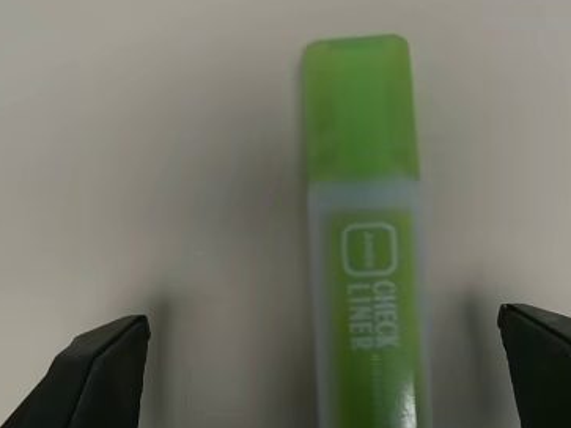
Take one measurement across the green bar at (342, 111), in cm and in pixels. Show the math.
True span ≈ 2.5 cm
Edge pixels: (304, 114), (412, 106)
Span in the image = √((412 − 304)² + (114 − 106)²) = 108 px
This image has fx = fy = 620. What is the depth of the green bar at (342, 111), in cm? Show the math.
Distance from the camera = focal length × true span / span in the image = 620 × 2.5 / 108 = 14.4 cm
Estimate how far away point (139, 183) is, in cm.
15.5
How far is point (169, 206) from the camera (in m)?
0.154
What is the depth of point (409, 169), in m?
0.139
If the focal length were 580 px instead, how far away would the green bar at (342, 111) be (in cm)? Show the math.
Distance from the camera = focal length × true span / span in the image = 580 × 2.5 / 108 = 13.4 cm
